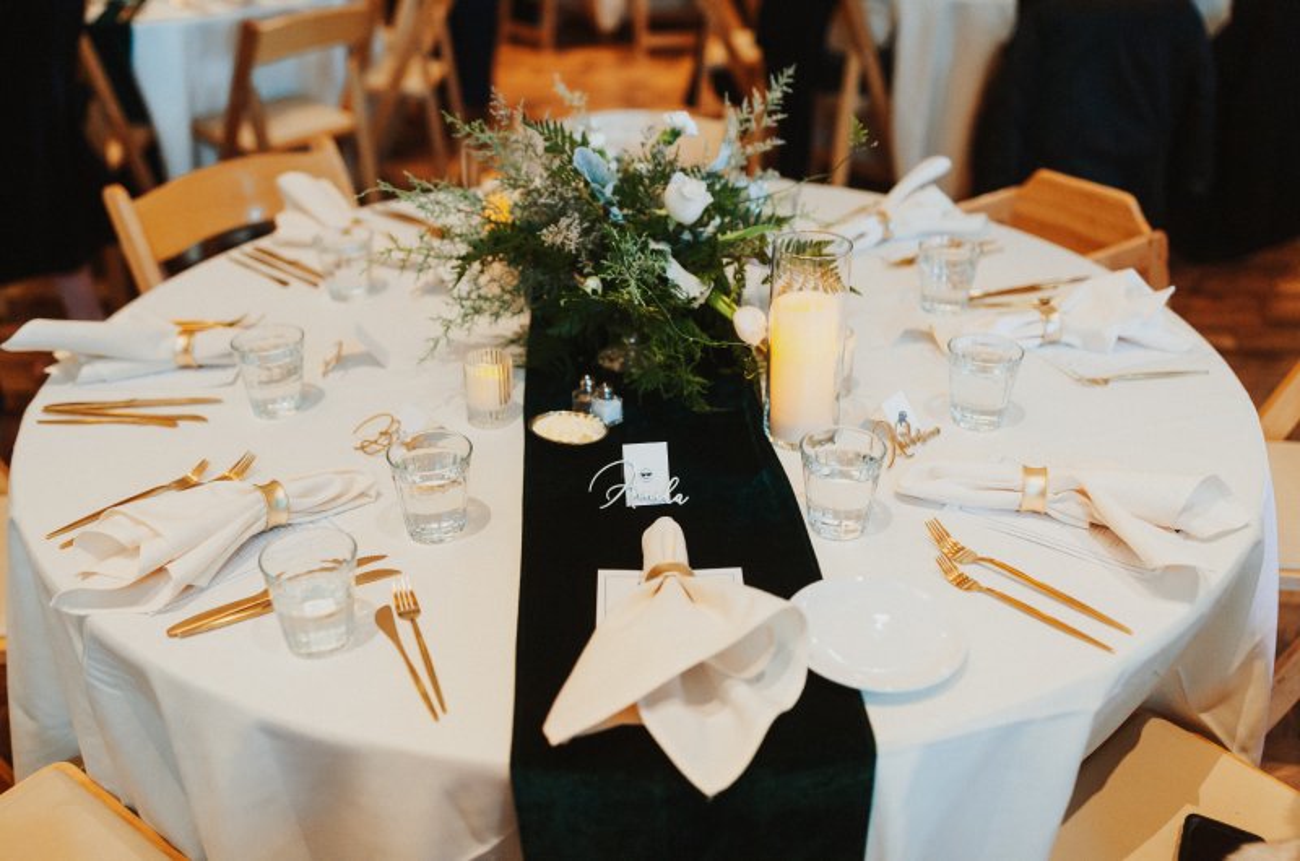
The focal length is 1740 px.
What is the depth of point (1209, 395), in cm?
189.4
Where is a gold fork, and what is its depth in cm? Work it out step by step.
Location: (1018, 574)
Endpoints: (925, 527), (1131, 632)
Apparent span = √((1131 - 925)² + (632 - 527)²) = 231 px
True span ≈ 21.7 cm
Depth = focal length · true span / apparent span = 1740 · 21.7 / 231 = 163.5 cm
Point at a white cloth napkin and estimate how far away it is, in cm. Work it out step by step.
Location: (1100, 501)
Endpoints: (905, 475), (1243, 523)
Apparent span = √((1243 - 905)² + (523 - 475)²) = 341 px
True span ≈ 32.2 cm
Depth = focal length · true span / apparent span = 1740 · 32.2 / 341 = 164.3 cm
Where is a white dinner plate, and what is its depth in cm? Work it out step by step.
Location: (878, 634)
Endpoints: (795, 605), (964, 660)
Apparent span = √((964 - 795)² + (660 - 605)²) = 178 px
True span ≈ 15.3 cm
Depth = focal length · true span / apparent span = 1740 · 15.3 / 178 = 149.6 cm
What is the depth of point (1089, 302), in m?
2.04
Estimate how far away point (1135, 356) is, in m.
1.99
